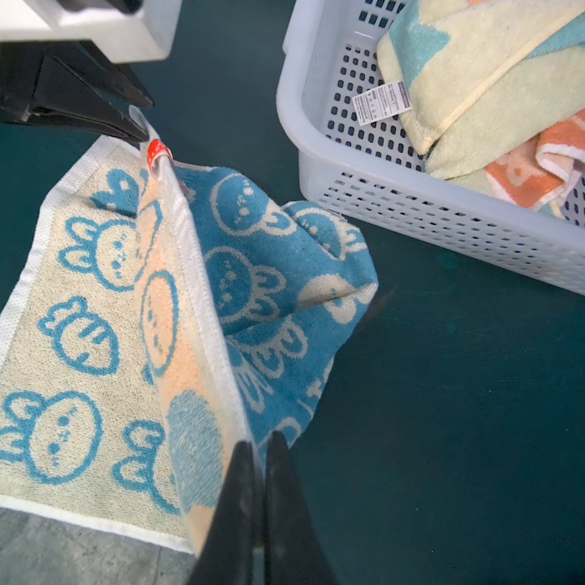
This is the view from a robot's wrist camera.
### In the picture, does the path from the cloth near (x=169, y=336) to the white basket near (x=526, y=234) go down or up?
up

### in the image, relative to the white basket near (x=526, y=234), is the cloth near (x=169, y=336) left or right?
left

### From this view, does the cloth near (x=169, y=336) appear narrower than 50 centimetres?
yes

